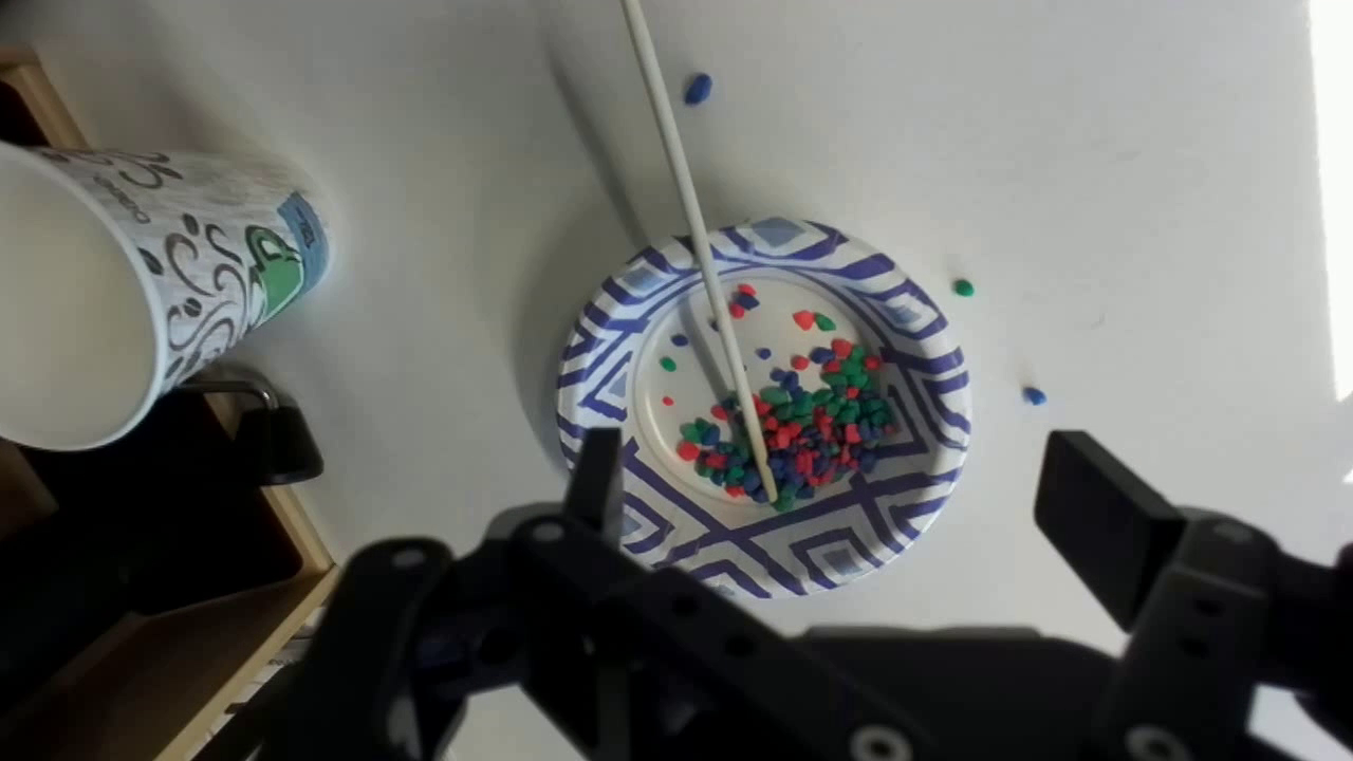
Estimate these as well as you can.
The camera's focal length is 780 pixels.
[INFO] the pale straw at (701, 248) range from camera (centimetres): 25
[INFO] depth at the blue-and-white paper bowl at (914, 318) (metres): 0.26
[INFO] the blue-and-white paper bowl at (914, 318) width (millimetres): 149
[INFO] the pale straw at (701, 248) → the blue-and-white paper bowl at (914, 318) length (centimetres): 7
